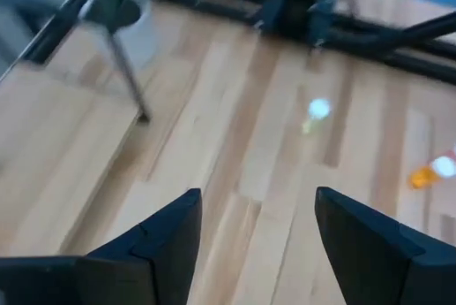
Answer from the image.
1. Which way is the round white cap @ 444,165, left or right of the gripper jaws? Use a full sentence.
The side of the gripper that the round white cap @ 444,165 is on is the right.
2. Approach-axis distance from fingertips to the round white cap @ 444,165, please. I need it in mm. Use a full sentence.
The fingertips would draw level with the round white cap @ 444,165 after a forward move of 227 millimetres.
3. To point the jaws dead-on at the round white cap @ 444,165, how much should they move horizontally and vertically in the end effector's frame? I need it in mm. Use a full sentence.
The in-plane displacement from the gripper axis to the round white cap @ 444,165 amounts to 251 millimetres right and 80 millimetres down.
